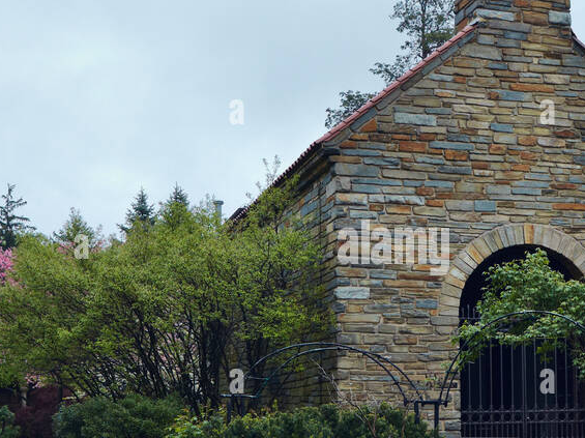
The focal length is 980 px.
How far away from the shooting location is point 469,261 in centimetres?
1378

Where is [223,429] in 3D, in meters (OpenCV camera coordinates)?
(-0.77, 2.35, 10.98)

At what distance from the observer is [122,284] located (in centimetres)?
1403

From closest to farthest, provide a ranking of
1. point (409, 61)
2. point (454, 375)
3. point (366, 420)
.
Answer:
point (366, 420)
point (454, 375)
point (409, 61)

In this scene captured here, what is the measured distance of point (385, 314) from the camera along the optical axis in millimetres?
13255

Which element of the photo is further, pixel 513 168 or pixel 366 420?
pixel 513 168

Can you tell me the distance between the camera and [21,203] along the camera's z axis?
55.5m

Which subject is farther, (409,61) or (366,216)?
(409,61)

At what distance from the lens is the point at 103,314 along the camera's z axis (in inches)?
577

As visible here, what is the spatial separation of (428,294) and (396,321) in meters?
0.61

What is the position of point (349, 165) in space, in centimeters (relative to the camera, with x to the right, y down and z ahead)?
(79, -73, 1353)

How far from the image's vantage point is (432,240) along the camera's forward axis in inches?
536

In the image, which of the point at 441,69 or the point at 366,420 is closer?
the point at 366,420

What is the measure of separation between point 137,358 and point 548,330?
7498 mm

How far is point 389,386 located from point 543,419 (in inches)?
120

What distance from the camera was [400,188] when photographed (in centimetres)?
1369

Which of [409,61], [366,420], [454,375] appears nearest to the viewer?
[366,420]

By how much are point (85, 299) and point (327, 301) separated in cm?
378

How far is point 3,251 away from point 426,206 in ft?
112

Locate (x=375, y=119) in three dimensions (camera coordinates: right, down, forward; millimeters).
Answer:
(1160, -1373, 13750)

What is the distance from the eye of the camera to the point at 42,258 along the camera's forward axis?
15.1 meters

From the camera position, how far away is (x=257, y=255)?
45.8 ft

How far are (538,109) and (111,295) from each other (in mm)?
6791
